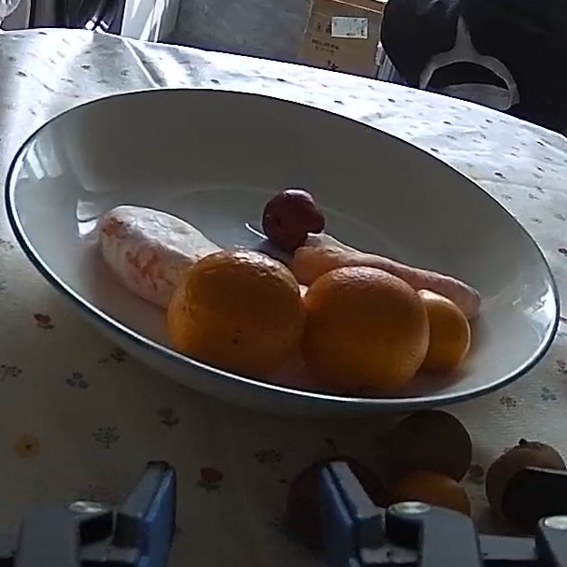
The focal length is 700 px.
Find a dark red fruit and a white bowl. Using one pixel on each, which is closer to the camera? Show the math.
Dark red fruit: pixel (293, 213), depth ≈ 27.3 cm
White bowl: pixel (194, 154), depth ≈ 30.4 cm
Compare the depths: 27.3 < 30.4
Closer to the camera: dark red fruit
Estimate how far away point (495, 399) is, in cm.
24.4
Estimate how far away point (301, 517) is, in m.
0.18
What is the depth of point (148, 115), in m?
0.30
